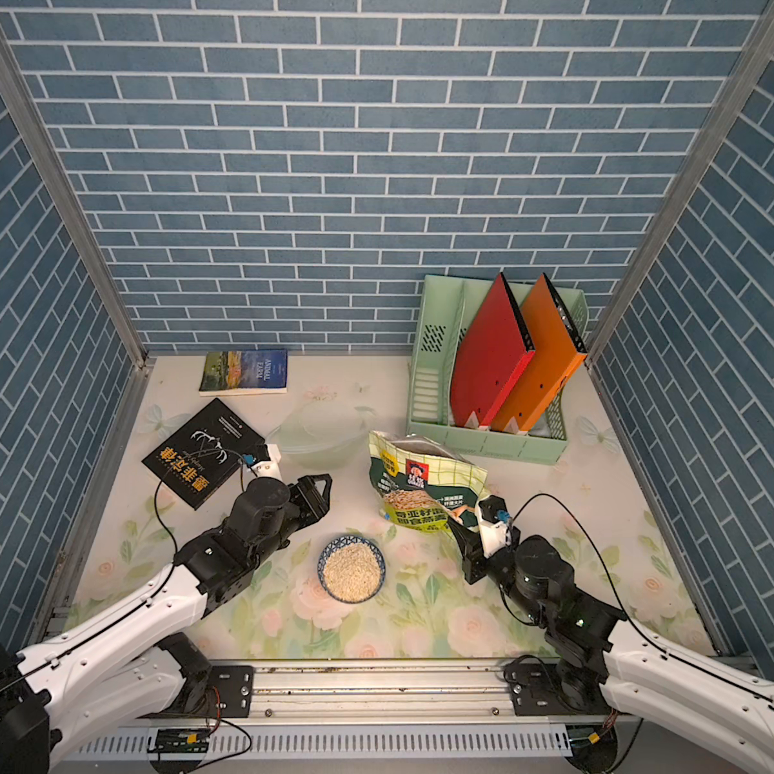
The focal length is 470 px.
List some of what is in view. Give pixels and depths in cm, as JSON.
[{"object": "blue patterned ceramic bowl", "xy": [351, 569], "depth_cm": 81.0}, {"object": "blue Animal Farm book", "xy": [224, 371], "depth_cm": 118.6}, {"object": "small black controller board", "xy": [169, 740], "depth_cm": 73.0}, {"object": "orange binder folder", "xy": [553, 335], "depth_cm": 87.8}, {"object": "mint green file rack", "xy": [447, 302], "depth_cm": 104.1}, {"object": "black Murphy's law book", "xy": [196, 460], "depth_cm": 98.7}]
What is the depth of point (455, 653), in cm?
79.2
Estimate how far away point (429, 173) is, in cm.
90.6
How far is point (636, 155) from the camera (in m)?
0.892
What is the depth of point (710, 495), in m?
0.869
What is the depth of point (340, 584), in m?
0.809
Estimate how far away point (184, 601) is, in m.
0.532
